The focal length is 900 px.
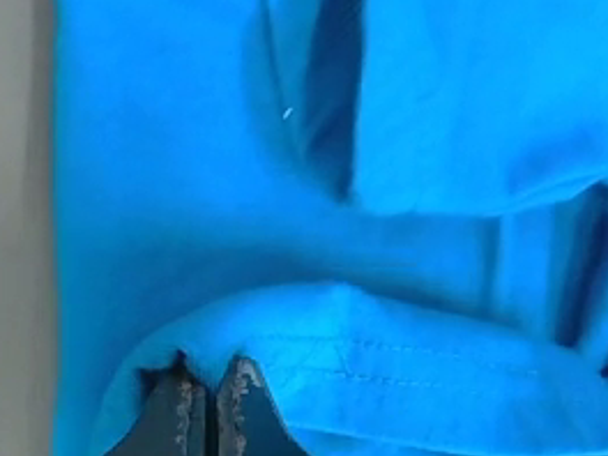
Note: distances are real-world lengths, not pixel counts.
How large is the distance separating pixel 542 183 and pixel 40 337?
10.2 centimetres

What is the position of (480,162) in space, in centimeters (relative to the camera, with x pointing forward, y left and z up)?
(17.4, -3.3, 1.2)

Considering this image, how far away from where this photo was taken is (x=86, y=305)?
0.159m

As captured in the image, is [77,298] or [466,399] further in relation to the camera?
[466,399]

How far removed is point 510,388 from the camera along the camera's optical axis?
0.187m

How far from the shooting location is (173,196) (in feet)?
0.528

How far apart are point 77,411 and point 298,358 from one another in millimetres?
42

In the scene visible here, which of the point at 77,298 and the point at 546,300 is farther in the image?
the point at 546,300

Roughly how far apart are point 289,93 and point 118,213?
0.038 meters

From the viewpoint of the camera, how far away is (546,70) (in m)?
0.187

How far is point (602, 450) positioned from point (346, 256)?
6.3 centimetres

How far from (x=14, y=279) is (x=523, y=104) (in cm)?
10.4

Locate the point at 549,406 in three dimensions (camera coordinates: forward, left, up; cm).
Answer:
(18.8, -5.0, -3.7)

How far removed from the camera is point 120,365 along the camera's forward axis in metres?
0.159

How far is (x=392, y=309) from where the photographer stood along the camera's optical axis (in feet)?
0.579

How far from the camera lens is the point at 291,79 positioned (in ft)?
0.540

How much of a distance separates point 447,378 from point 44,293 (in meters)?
0.081

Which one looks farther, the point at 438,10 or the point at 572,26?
the point at 572,26

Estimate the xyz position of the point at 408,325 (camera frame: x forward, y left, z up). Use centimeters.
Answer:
(17.8, -2.0, -1.9)

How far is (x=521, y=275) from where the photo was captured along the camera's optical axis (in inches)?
7.69

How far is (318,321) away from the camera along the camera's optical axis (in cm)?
16.6
